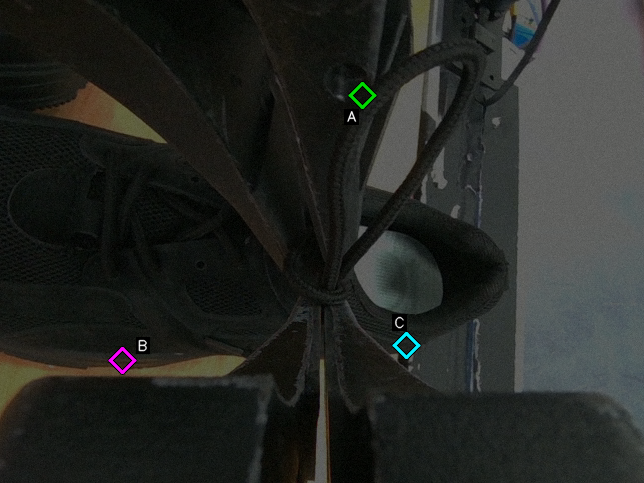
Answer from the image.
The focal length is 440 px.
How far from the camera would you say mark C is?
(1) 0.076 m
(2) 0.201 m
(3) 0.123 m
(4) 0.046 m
2

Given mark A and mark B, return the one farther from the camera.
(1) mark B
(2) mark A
1

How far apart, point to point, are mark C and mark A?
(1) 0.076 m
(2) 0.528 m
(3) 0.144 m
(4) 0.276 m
3

